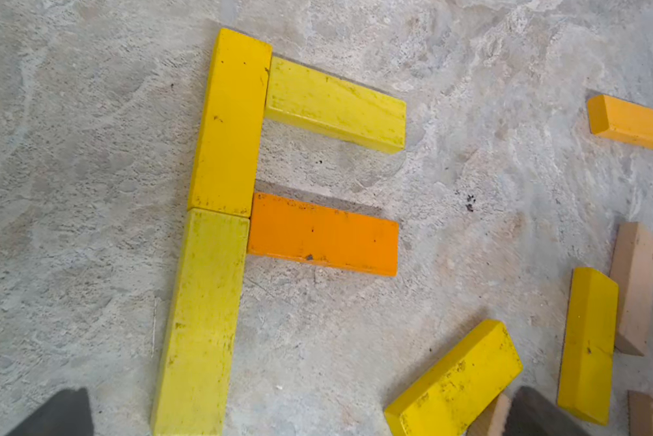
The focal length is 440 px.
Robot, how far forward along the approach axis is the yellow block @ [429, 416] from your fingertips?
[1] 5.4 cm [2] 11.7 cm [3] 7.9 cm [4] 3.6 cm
3

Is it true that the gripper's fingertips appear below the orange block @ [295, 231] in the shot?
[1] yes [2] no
1

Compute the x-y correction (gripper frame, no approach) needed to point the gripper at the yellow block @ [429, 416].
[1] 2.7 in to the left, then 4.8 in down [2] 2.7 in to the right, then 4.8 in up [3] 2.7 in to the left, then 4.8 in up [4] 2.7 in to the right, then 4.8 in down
4

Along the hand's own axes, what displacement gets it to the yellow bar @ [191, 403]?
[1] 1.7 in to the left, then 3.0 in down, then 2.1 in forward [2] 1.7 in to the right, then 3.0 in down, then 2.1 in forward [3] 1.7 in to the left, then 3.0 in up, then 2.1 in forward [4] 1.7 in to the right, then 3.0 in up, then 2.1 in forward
1

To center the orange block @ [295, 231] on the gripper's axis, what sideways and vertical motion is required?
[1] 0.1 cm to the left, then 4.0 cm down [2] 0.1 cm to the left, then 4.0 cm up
1

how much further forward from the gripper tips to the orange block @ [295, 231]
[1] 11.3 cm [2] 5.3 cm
1

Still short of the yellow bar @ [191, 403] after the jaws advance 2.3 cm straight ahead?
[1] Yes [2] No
1

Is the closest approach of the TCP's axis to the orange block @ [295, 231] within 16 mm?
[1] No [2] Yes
1

